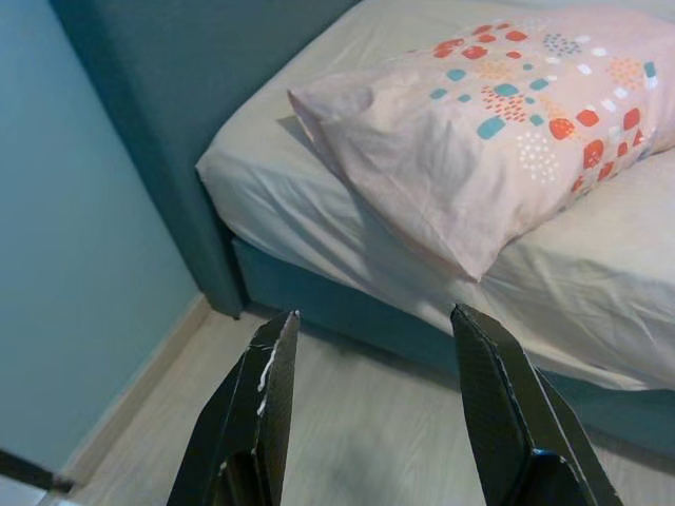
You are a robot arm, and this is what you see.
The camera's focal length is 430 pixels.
What's the camera depth reading for the surface at (643, 147)?

approx. 57.2 cm

camera to the surface at (258, 473) distance pls

approx. 7.0 cm

How far away does the surface at (363, 353) sit from the point where this was shot?

approx. 93.7 cm

How far would I have to move to get from the surface at (148, 446) to the surface at (643, 147) in a straight line?

approx. 97.5 cm

Guess how far the surface at (303, 481) is from the lens.

approx. 76.9 cm

From where this photo was taken, how far away is the surface at (94, 423)?

approx. 78.1 cm

